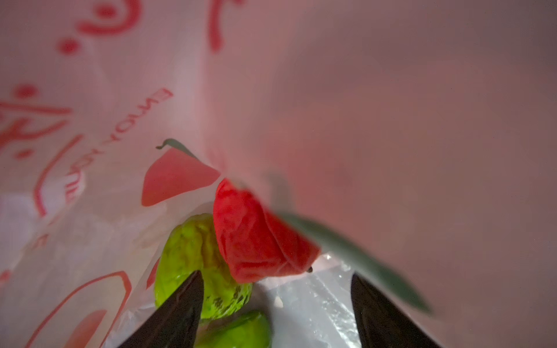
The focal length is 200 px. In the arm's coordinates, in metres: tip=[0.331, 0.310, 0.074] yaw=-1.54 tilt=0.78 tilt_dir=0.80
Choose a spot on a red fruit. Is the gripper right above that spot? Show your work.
Red fruit: pixel (264, 249)
Where the gripper would land: (284, 272)
Offset right in the image ≈ -0.007 m
Offset up in the image ≈ 0.012 m
Image right, in the arm's axes = (cos(yaw), sin(yaw)) = (cos(-1.54), sin(-1.54)) = (0.031, -1.000)
Image up, in the arm's axes = (-sin(yaw), cos(yaw)) = (1.000, 0.031)
Move = offset right × image right + offset up × image up = -0.007 × (0.031, -1.000) + 0.012 × (1.000, 0.031) = (0.012, 0.007) m
Target = tip + move = (0.331, 0.310) + (0.012, 0.007) = (0.343, 0.317) m
Distance to move = √(0.012² + 0.007²) = 0.014 m
Lined up (within 0.02 m)? 0.014 < 0.02, so yes
